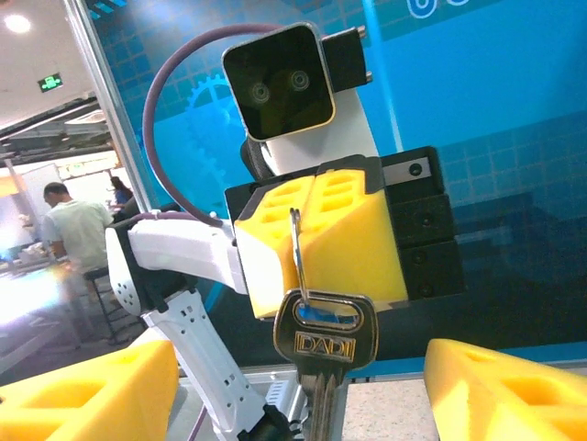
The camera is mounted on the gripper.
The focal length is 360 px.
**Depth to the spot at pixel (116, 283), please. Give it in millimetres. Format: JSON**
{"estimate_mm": 445}

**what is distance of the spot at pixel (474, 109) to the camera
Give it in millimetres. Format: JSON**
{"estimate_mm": 585}

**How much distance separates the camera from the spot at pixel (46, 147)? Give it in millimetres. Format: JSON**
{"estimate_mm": 3756}

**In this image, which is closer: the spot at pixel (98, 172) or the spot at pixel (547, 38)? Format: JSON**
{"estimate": "spot at pixel (547, 38)"}

